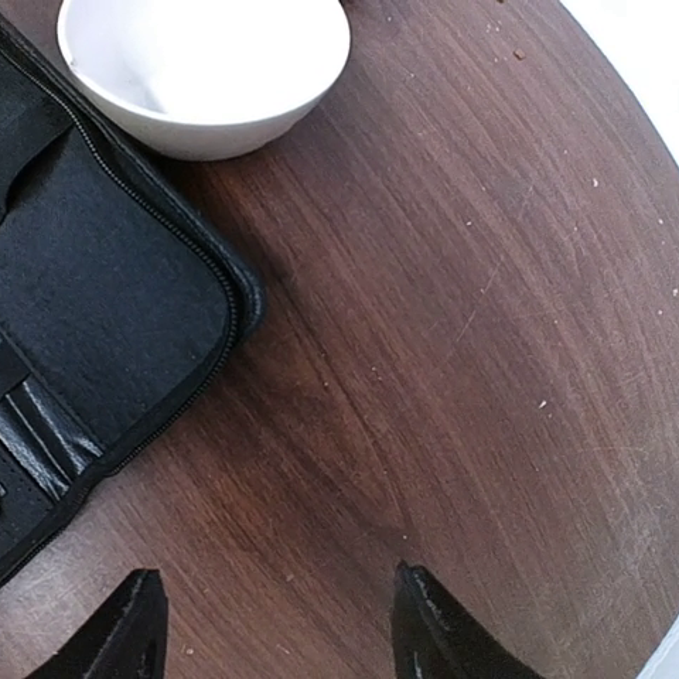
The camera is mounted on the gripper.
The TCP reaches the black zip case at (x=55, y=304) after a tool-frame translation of 8.1 cm left, 3.2 cm up and 9.3 cm forward.
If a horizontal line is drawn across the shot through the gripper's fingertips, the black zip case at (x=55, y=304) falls above it.
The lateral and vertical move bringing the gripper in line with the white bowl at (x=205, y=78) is 3.4 cm left and 11.8 cm up.
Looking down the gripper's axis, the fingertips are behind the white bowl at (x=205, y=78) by 17.9 cm.
